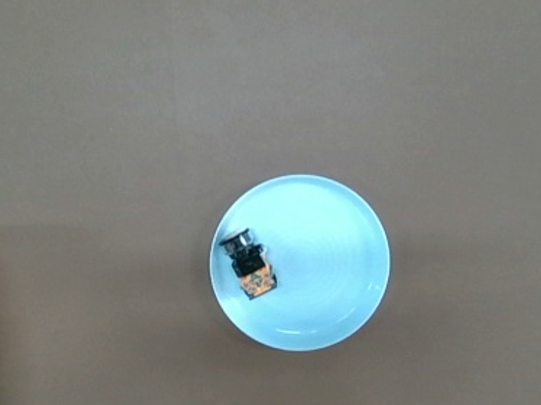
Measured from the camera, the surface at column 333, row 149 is 0.586 meters away.
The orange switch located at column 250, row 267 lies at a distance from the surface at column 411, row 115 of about 0.225 meters.
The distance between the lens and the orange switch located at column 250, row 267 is 0.562 meters.
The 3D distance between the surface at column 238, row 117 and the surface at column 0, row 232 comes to 0.278 meters.
